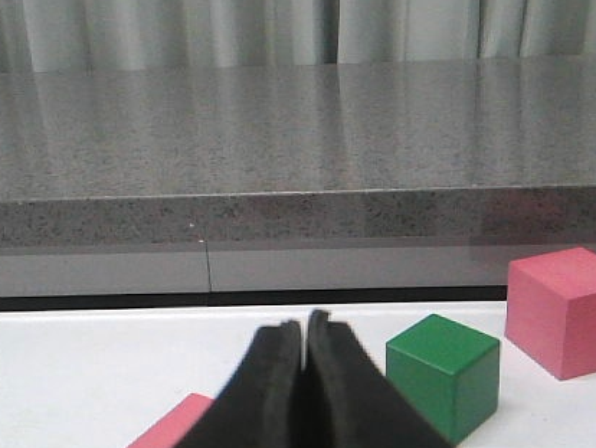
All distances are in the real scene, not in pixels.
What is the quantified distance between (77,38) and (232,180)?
2.160 feet

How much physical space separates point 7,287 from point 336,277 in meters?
0.264

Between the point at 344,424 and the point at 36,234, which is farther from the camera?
the point at 36,234

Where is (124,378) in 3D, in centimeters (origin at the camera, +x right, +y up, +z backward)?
(-11.7, -10.4, -48.4)

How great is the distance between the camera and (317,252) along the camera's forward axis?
55.9 cm

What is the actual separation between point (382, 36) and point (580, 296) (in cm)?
71.6

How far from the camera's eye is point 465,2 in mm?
1025

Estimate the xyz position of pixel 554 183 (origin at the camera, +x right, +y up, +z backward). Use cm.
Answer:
(18.9, 3.0, -52.3)

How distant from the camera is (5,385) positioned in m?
0.483

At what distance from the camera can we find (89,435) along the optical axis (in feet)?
1.411

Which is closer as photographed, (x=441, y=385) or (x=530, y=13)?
(x=441, y=385)

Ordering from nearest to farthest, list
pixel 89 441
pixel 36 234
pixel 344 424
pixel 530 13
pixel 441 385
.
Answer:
pixel 344 424, pixel 441 385, pixel 89 441, pixel 36 234, pixel 530 13

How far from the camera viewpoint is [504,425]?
42.0 centimetres

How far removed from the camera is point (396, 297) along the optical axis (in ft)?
1.877

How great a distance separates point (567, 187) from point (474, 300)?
0.377 feet

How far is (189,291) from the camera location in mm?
575

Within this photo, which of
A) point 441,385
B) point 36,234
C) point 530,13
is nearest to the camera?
point 441,385

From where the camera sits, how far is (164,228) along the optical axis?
0.545m

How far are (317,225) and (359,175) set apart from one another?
0.057 metres

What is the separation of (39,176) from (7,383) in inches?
7.25

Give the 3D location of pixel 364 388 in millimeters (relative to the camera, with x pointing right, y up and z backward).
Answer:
(8, -21, -89)

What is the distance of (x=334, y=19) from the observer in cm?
108.5

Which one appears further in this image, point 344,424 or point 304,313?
point 304,313
